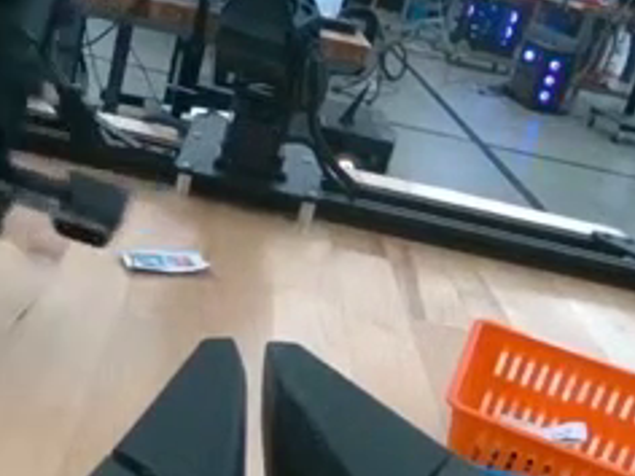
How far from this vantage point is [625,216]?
3.326m

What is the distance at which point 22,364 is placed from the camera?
0.459 meters

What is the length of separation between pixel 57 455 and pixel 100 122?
1.625 ft

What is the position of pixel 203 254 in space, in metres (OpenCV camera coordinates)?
(-0.088, 0.012, 0.669)

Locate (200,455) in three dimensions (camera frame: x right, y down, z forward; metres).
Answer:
(-0.010, 0.018, 0.074)

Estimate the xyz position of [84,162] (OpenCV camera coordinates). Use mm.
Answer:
(-218, -71, 806)

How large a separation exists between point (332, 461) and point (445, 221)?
768mm

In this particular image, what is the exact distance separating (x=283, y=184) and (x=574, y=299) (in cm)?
26.0

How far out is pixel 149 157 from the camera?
803 millimetres

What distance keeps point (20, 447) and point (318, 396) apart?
1.117 feet

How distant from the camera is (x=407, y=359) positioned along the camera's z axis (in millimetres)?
590

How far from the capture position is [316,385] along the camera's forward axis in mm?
91

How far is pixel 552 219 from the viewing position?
0.919m

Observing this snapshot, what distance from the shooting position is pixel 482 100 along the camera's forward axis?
4.407 m

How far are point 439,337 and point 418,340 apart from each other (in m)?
0.022

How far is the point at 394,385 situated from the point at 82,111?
1.354ft

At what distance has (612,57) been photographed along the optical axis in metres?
4.356

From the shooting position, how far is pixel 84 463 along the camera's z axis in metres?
0.393
